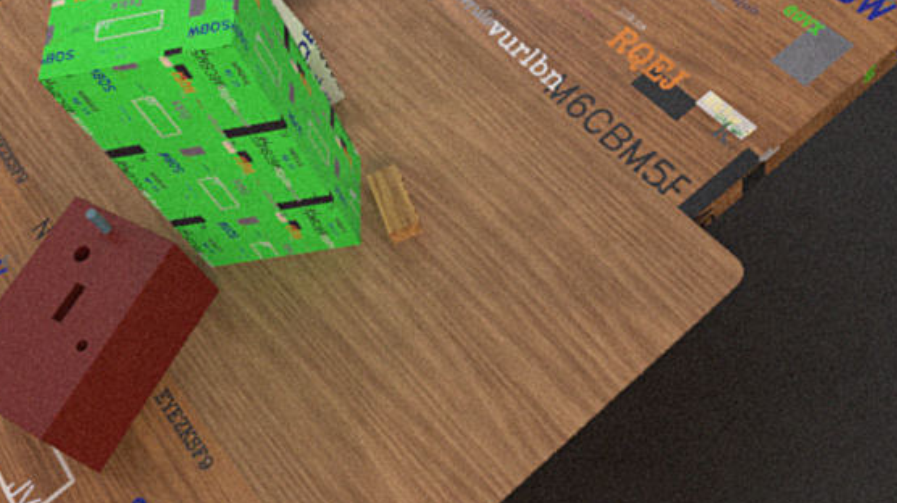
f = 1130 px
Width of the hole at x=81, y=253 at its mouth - 1.2 cm
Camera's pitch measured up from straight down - 29 degrees
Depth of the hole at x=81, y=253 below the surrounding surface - 1.2 cm
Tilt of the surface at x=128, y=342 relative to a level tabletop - 90 degrees
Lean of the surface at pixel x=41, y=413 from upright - 90 degrees
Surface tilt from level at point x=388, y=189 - 0 degrees
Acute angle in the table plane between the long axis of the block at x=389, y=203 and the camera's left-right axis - 70 degrees
